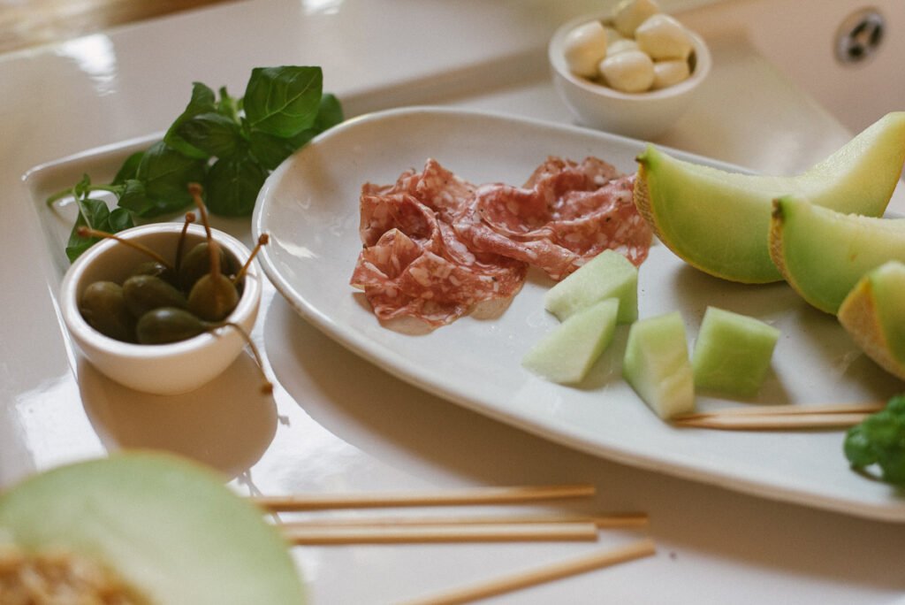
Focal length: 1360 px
How far is the basil sprig from where the picture was taken (cm)? -> 57.8
For this image, is the small white ceramic bowl seen at (155, 356) less than 82 centimeters away from the camera? (yes/no) -> yes
The pale green melon wedge seen at (660, 365) vs the sliced cured meat seen at (486, 233), which is nearer the lens? -> pale green melon wedge
Report the depth value at the spot at pixel (238, 161). In cm, please. -> 59.0
Which is closer: the spot at pixel (604, 218), the bowl of caper berry seen at (163, 305)? -> bowl of caper berry seen at (163, 305)
Is the gap between the camera and the spot at pixel (534, 371) smaller than 91 centimeters? (yes/no) -> yes
Looking at this photo, what's the depth of the spot at pixel (339, 63) (cm)? -> 68.5
